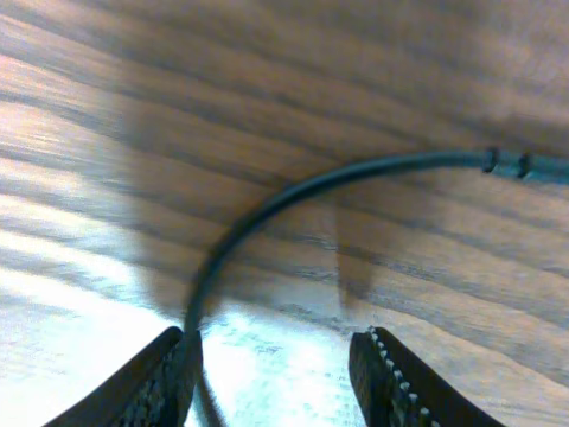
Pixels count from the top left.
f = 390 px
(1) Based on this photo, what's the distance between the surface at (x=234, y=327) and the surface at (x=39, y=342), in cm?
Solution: 5.6 cm
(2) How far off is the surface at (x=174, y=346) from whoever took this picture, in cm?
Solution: 8.0 cm
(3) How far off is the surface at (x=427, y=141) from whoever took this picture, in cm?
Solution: 9.6 cm
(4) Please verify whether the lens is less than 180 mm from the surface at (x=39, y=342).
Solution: Yep
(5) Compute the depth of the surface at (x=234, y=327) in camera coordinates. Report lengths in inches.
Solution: 4.3 in
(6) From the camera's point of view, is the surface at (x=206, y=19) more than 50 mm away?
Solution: Yep
